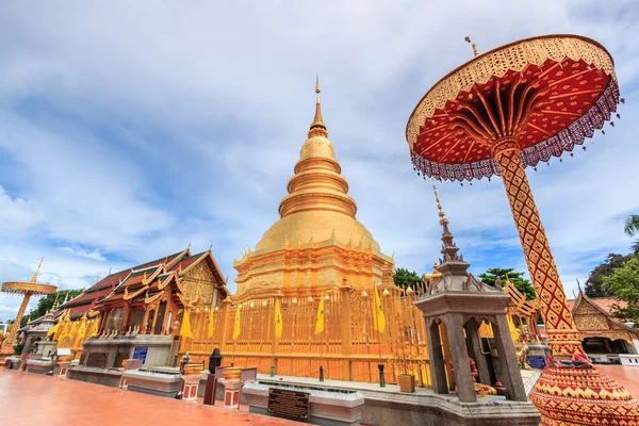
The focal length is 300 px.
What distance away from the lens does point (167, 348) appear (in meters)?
11.2

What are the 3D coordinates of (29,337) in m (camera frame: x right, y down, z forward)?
(-22.26, 9.52, 23.16)

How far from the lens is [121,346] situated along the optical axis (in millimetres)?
10945

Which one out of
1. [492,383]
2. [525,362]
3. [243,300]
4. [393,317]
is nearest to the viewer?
[492,383]

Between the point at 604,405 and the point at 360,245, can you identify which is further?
the point at 360,245

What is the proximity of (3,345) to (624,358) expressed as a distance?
40.2m

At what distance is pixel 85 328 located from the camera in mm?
14977

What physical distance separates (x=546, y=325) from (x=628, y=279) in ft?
59.1

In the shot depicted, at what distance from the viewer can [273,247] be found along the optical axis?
57.4ft

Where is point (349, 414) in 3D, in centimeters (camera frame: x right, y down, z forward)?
(44, 294, 439)

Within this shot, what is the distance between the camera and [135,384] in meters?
8.70

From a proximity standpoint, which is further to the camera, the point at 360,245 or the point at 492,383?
the point at 360,245

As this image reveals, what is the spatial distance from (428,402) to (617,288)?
21191mm

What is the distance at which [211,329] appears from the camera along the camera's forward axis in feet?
33.1

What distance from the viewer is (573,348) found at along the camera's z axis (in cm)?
492

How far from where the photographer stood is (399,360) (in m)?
5.64

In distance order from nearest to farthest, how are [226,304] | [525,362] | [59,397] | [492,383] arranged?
[492,383] < [59,397] < [226,304] < [525,362]

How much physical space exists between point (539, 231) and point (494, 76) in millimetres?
3112

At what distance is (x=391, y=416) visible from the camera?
4.81 m

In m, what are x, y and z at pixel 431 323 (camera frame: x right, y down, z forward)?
(1.83, 1.80, 4.93)

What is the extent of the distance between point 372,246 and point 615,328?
668 inches

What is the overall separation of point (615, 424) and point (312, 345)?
17.6ft

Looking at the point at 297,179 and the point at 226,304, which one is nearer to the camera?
the point at 226,304
